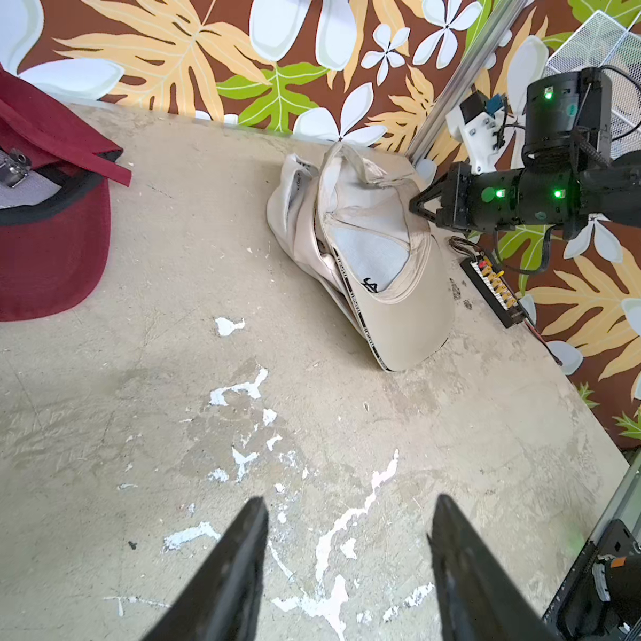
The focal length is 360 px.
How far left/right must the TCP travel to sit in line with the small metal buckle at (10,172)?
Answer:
left 0.323 metres
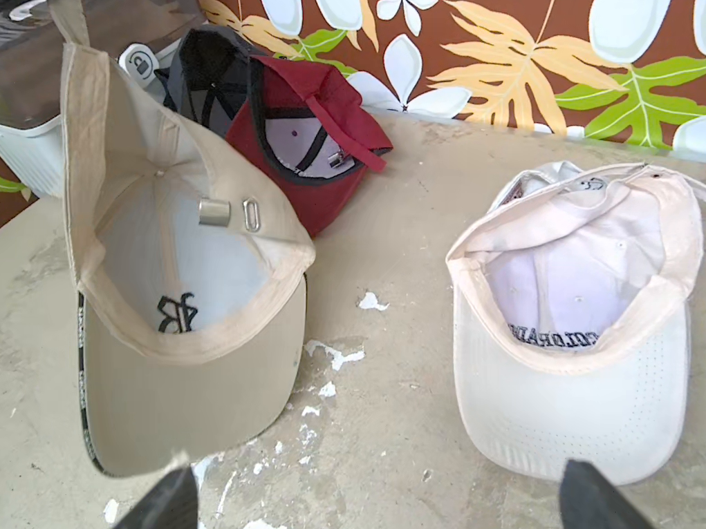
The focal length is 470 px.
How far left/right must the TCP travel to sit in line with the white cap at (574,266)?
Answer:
right 0.193 metres
